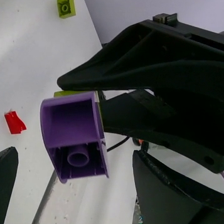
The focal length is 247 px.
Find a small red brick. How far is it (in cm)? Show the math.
Location: (14, 123)
Endpoints: (9, 112), (20, 133)
Size in the image = sqrt((20 - 9)**2 + (133 - 112)**2) = 24 px
Actual size ~ 3.6 cm
Distance = focal length * actual size / size in the image = 247 * 3.6 / 24 = 37.1 cm
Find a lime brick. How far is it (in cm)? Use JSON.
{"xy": [66, 4], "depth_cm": 51.7}
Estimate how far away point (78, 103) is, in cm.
14.8
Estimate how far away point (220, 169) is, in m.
0.16
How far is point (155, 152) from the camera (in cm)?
128.8
